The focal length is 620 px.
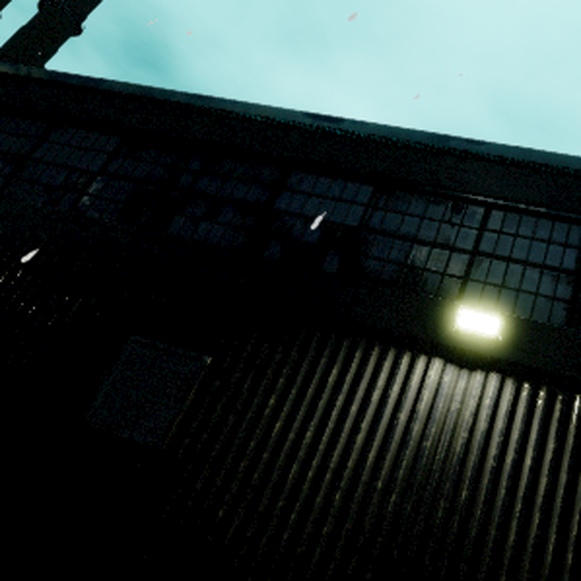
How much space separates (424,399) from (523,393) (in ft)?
3.19

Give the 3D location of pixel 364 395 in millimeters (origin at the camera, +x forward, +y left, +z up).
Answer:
(6310, -755, -1050)

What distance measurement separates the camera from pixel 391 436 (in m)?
6.03

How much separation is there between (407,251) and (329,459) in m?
2.52

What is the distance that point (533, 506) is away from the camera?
5.34 m

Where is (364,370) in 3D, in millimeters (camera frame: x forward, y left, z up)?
(6445, -772, -817)

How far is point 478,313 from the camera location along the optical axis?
20.3ft

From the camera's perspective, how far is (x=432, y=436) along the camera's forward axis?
19.4 ft

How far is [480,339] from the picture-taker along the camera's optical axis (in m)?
6.22

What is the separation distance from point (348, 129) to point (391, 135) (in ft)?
1.95

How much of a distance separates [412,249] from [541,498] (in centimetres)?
307

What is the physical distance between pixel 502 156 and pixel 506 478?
3.79 metres

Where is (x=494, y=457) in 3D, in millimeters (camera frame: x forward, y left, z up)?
(5638, -1886, -1556)

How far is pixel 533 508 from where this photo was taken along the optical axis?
5.33m

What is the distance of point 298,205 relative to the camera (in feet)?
26.2

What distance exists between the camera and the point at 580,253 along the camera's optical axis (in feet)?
21.5

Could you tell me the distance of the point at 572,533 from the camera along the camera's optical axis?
16.9ft
